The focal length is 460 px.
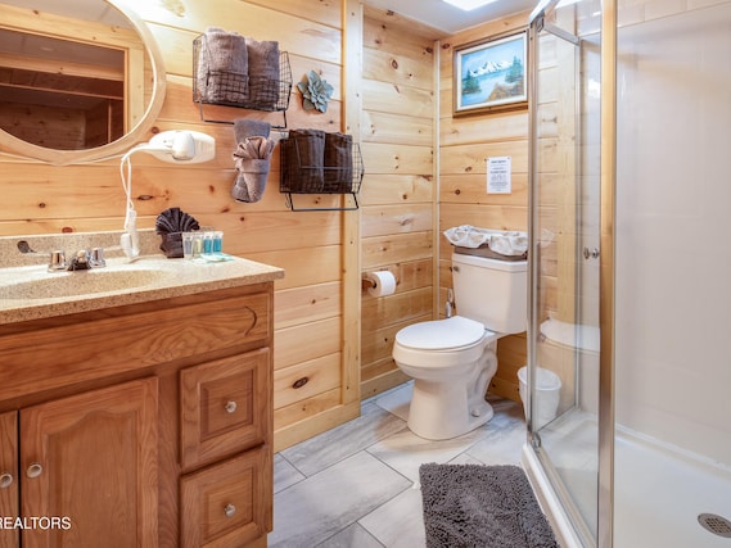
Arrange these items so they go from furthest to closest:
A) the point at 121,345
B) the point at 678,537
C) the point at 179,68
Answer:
the point at 179,68 > the point at 678,537 > the point at 121,345

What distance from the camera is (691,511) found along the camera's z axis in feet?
4.59

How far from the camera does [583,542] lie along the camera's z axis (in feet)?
4.40

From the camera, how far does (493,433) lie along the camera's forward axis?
7.17ft

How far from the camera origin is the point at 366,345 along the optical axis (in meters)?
2.56

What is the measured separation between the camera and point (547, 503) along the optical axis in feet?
5.07

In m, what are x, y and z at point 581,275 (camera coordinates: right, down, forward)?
(0.74, 0.00, 1.55)

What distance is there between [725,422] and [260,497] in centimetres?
154

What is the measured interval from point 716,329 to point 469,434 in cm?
110

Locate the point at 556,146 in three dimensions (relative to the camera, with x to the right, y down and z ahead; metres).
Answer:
(0.74, -0.49, 1.75)

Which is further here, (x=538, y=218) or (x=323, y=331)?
(x=323, y=331)

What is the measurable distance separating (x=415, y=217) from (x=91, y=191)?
171 cm

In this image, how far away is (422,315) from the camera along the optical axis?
2.84 metres

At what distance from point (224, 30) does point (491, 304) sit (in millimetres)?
1642

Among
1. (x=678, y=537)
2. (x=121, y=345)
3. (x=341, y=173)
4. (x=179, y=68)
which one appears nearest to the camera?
(x=121, y=345)

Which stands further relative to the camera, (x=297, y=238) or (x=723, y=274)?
(x=297, y=238)

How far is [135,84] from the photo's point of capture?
59.7 inches

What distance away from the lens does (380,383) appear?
8.68ft

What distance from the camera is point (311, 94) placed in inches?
77.0

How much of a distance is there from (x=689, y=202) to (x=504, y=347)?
1233 mm

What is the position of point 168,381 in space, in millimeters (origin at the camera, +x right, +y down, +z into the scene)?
(-498, 273, 1156)

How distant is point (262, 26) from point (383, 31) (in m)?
0.87

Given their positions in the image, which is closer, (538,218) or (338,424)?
(538,218)
